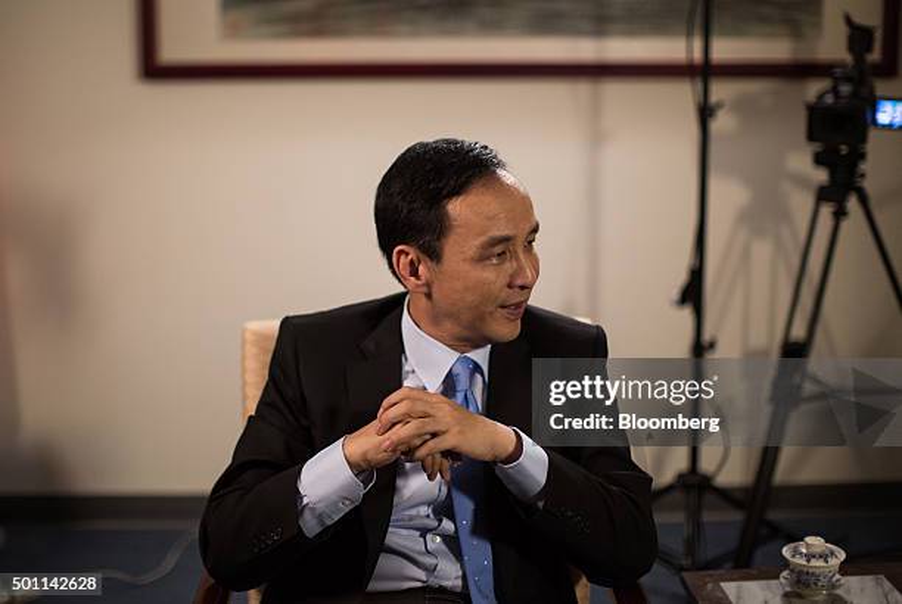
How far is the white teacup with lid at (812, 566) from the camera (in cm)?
159.7
